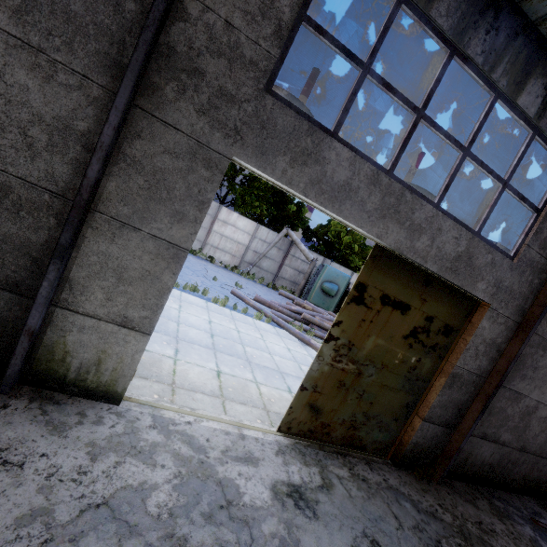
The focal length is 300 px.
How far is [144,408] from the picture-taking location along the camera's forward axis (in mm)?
4534

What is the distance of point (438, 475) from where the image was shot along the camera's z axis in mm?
6407

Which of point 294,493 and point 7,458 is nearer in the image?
point 7,458

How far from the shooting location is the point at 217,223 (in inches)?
812

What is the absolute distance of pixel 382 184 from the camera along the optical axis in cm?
460

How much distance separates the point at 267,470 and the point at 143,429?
1.94m

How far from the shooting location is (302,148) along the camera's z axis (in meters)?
4.15

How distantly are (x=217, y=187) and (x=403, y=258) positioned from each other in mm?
3409

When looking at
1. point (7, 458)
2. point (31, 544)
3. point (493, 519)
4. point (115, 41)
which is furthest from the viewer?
point (493, 519)

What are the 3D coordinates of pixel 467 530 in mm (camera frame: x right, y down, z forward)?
(3520, 4670, 5345)

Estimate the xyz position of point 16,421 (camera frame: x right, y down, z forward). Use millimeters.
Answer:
(-2952, 1702, 3420)

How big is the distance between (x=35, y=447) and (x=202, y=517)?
199 centimetres

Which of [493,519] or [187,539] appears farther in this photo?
[493,519]

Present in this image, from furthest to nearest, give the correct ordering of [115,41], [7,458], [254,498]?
[254,498] > [115,41] > [7,458]

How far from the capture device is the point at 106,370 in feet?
13.7

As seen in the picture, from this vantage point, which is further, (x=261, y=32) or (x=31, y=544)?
(x=261, y=32)

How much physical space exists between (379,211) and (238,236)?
56.1 ft

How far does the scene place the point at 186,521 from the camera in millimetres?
3236

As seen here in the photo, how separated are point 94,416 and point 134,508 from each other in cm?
139

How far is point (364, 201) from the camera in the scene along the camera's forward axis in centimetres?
459

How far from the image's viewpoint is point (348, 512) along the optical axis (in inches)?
175

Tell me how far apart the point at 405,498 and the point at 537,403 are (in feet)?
14.1

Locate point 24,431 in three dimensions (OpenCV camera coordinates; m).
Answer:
(-2.80, 1.78, 3.35)
